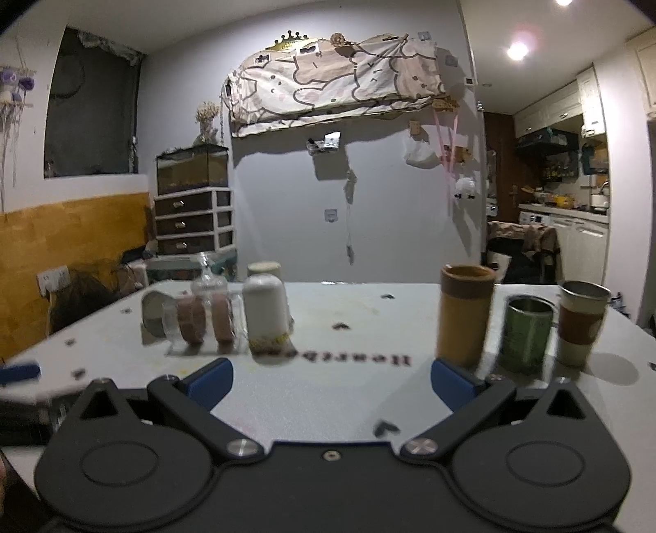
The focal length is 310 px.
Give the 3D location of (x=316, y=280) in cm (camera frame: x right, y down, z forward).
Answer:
(-8.4, -2.3, 138.8)

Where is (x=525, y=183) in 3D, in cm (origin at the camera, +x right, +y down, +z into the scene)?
(216.4, -114.8, 283.5)

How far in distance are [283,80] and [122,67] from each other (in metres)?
1.049

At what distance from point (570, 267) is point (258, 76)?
244.3 centimetres

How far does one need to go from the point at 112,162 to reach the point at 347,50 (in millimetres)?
1295

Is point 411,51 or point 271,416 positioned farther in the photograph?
point 411,51

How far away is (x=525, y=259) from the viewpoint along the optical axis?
48.13 inches

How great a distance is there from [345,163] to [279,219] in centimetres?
39.0

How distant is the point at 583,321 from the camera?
0.941 feet

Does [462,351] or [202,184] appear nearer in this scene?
[462,351]

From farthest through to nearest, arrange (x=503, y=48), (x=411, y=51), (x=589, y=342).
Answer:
(x=503, y=48) > (x=411, y=51) > (x=589, y=342)

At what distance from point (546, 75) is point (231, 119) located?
226.0 centimetres

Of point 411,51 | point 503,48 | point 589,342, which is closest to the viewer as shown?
point 589,342

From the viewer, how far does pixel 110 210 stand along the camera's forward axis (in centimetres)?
115.0

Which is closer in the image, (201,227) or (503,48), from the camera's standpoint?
(201,227)

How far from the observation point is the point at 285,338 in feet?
1.447

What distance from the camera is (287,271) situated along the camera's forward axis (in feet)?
4.603

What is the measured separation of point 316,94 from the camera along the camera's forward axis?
112.0 cm

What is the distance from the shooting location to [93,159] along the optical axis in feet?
3.490

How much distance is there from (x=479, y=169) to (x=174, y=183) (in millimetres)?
1332

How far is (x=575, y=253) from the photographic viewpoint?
5.816 feet

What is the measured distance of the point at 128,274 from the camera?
1144 millimetres

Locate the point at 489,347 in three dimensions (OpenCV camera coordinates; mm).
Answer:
(226, 91, 399)
